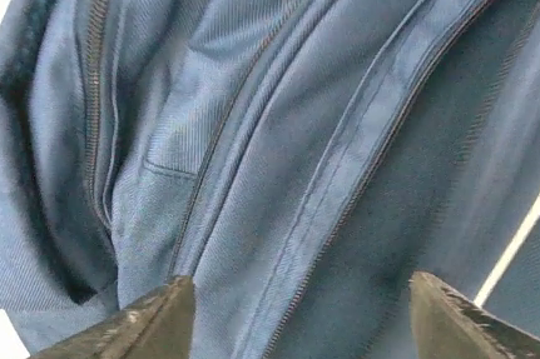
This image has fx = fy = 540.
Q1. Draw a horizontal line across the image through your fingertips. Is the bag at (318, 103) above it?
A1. yes

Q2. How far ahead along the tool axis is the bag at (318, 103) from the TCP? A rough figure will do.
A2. 3 inches

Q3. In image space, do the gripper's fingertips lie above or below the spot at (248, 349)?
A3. above

